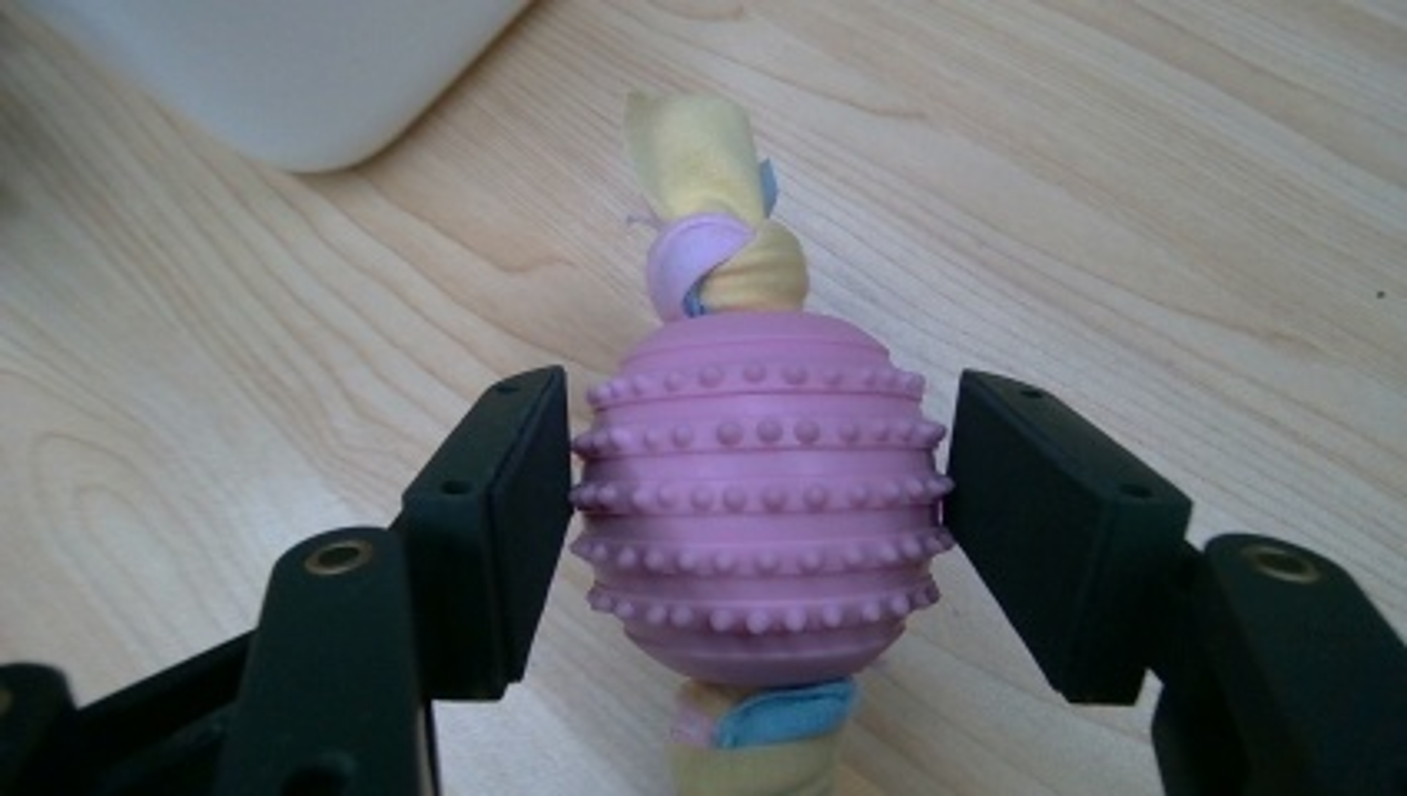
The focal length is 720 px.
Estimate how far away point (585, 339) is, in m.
0.19
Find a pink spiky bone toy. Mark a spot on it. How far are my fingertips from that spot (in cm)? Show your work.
Where the fingertips would meet: at (758, 453), depth ≈ 11.2 cm
Pink spiky bone toy: at (758, 489), depth ≈ 8.5 cm
Forward = object depth - fingertip depth = 8.5 - 11.2 = -2.7 cm
Right of the fingertips ≈ -0.2 cm
Down from the fingertips ≈ 0.2 cm
Distance = sqrt(forward^2 + right^2 + down^2) = sqrt((-2.7)^2 + (-0.2)^2 + 0.2^2) = 2.7 cm
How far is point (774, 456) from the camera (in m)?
0.09
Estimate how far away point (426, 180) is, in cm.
20.7
